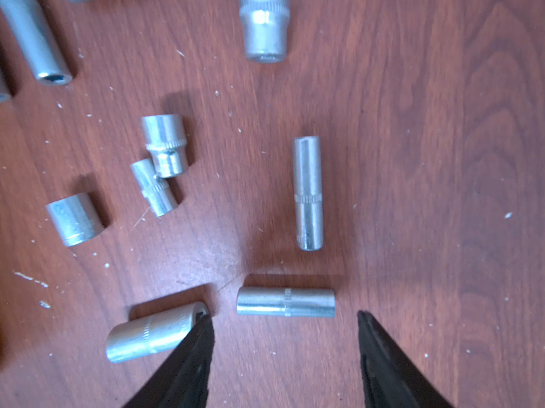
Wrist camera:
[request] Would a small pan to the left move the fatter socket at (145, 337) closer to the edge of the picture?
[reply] No
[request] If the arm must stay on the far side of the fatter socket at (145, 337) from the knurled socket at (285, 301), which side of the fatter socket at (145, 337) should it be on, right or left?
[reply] Left
